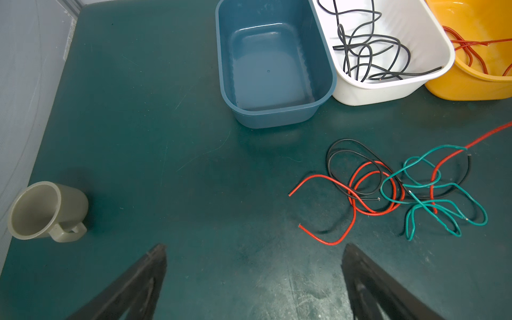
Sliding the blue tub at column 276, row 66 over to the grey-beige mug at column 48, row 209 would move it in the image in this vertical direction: down.
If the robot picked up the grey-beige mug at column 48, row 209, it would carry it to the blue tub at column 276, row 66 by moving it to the right in the frame.
